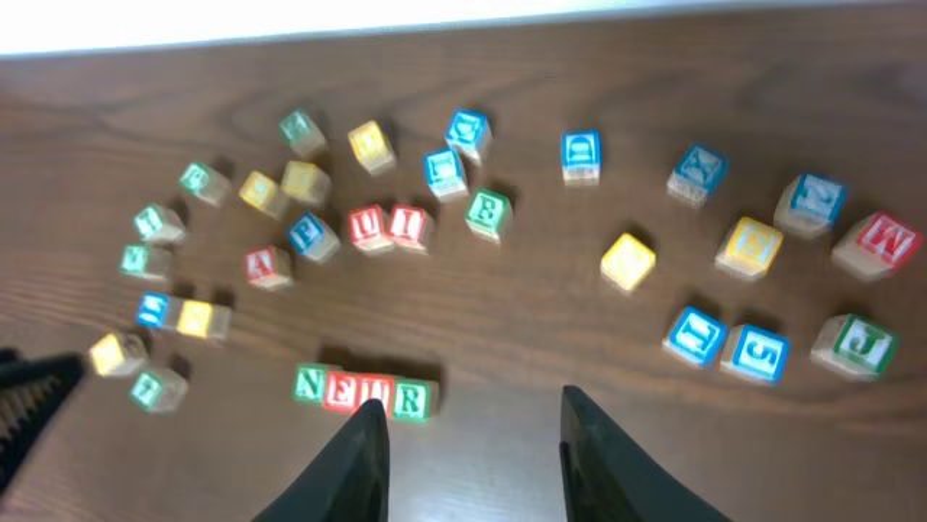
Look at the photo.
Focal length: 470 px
- After a 66 centimeters push forward along its pointing axis, is the end effector still shy of the green cube @ (490, 209)? Answer yes or no.
- No.
- After a 56 centimeters push forward along its pointing axis, is the end effector still shy of the yellow-faced cube @ (629, 260)? Answer yes or no.
- No.
- Where's the green cube @ (490, 209) relative to the claw, left or right?
- Right.
- With respect to the gripper, is the yellow-faced cube @ (629, 260) located on the left or on the right?
- Right.
